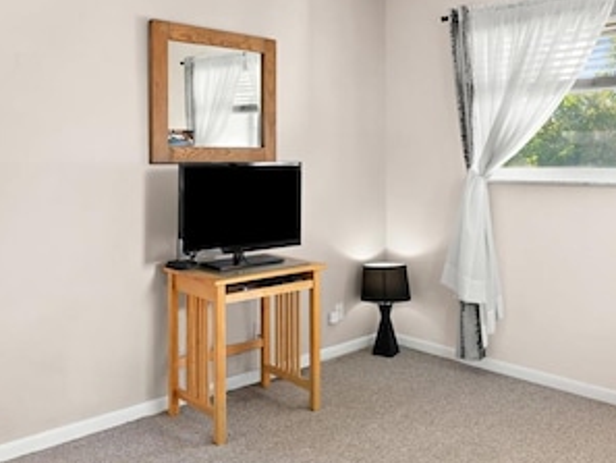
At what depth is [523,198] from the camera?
3.89m

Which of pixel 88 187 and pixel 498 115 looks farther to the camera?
pixel 498 115

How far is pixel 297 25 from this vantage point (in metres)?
4.05

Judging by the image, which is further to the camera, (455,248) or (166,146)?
(455,248)

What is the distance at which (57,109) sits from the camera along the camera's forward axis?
3.05 meters

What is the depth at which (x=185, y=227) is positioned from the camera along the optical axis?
3.30 m

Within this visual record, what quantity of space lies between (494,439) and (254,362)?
1.47 meters

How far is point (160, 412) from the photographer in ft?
11.7

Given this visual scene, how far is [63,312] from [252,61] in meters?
1.72

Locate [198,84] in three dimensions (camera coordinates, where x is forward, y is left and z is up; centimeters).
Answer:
(355, 60, 82)

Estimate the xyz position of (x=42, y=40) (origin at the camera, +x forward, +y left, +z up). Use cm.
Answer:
(297, 122, 88)

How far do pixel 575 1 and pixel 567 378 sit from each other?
2133mm

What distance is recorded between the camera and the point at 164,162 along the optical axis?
3.46 meters

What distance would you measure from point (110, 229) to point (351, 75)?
6.56 ft

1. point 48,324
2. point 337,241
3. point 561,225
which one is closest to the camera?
point 48,324

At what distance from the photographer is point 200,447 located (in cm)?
315

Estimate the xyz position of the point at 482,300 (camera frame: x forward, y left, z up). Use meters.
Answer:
(3.98, -1.05, -0.40)

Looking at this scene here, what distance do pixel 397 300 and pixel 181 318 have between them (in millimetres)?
1471

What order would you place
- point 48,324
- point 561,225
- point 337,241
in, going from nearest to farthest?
point 48,324, point 561,225, point 337,241

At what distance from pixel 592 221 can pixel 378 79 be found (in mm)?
1791

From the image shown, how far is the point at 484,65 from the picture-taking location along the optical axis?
13.0ft

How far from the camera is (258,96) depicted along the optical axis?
12.7 feet

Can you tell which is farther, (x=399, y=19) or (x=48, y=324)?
(x=399, y=19)
